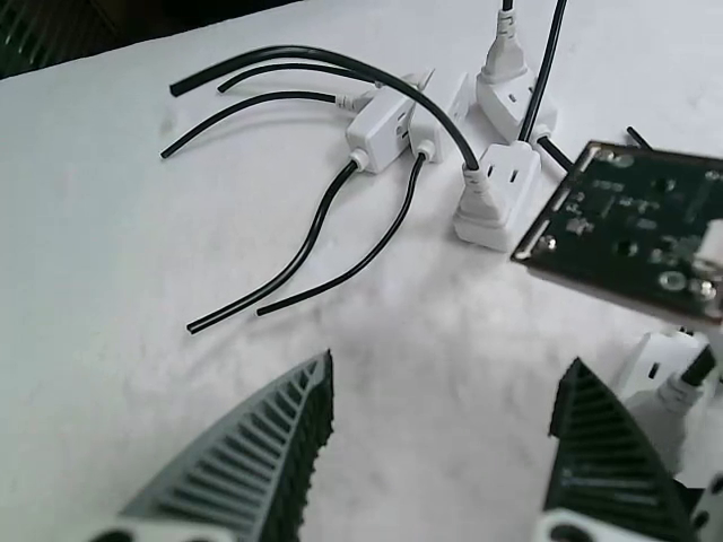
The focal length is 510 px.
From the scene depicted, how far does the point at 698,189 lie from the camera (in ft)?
0.347

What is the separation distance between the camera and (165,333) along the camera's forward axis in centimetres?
26.1

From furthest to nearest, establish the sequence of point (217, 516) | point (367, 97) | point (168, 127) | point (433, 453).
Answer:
point (168, 127) → point (367, 97) → point (433, 453) → point (217, 516)

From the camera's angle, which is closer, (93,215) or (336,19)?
(93,215)

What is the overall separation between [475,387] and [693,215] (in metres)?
0.128

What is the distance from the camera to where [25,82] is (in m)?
0.435

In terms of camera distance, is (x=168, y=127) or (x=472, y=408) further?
(x=168, y=127)

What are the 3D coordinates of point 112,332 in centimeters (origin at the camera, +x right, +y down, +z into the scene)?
(-13.1, 3.1, 26.8)

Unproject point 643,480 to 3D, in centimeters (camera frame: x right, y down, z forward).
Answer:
(4.5, 3.3, 8.2)

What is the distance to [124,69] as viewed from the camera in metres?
0.412

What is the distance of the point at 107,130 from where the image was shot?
1.216 feet

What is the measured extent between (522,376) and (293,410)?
13.7 cm

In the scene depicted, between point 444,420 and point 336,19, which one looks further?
point 336,19

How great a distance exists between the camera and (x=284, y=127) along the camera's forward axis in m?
0.333

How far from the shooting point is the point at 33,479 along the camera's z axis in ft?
0.762

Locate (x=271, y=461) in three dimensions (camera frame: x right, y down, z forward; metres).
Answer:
(-0.016, 0.033, 0.090)

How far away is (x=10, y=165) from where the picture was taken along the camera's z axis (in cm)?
37.1

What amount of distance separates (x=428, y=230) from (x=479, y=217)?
0.112 feet

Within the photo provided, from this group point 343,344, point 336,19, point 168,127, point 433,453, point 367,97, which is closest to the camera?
point 433,453

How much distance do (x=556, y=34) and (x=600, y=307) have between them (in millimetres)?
169

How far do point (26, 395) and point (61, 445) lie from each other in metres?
0.039

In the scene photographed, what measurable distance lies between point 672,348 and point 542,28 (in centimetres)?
22.9

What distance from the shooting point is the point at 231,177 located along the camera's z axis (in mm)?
316
